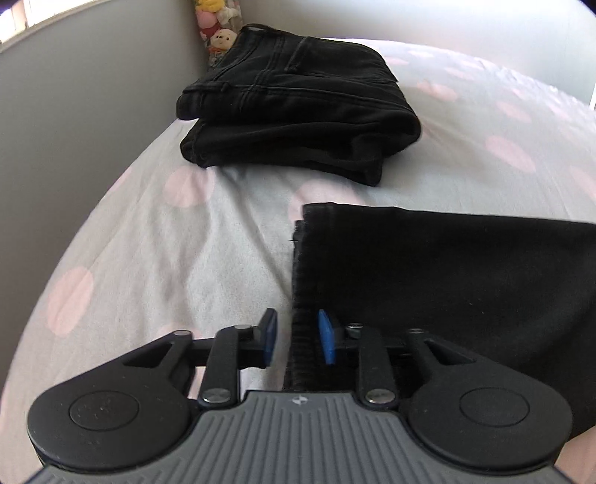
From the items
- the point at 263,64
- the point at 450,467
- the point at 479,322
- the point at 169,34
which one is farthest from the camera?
the point at 169,34

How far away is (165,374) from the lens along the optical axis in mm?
66

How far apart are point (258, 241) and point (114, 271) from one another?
139 millimetres

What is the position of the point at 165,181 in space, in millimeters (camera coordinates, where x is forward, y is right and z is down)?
(283, -151, -78)

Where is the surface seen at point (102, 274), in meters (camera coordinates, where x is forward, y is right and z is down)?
(0.216, -0.186, 0.022)

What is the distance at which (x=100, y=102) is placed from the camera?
879 millimetres

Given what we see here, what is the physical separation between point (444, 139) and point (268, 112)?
21.1cm

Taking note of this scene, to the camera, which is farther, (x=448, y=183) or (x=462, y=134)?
(x=462, y=134)

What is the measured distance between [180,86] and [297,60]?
1492mm

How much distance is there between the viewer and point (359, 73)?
0.273 metres

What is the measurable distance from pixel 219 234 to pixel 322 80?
0.588ft

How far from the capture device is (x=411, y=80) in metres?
0.412

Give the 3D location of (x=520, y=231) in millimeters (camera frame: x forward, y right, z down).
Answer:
(166, 171, -15)

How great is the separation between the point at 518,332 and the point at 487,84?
23.14 inches

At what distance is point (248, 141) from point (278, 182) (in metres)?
0.049

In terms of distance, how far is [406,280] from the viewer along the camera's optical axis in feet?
0.527

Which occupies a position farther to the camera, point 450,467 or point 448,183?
point 448,183

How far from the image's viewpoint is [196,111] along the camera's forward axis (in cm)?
25.5

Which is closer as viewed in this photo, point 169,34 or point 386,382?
point 386,382

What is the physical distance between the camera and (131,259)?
221 mm

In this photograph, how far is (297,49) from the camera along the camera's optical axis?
274 mm

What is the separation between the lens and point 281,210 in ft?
0.776

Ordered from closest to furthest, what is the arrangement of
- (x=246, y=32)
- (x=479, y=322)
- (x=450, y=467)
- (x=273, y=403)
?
1. (x=450, y=467)
2. (x=273, y=403)
3. (x=479, y=322)
4. (x=246, y=32)
